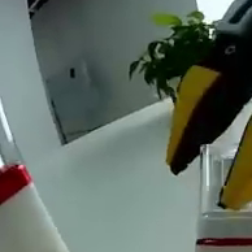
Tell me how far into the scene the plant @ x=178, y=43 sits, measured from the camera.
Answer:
About 82.0 cm
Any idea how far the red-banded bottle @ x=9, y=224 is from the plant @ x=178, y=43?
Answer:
About 79.4 cm
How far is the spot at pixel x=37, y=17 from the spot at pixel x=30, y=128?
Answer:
About 192.9 cm
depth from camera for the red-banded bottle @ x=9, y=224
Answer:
About 11.1 cm
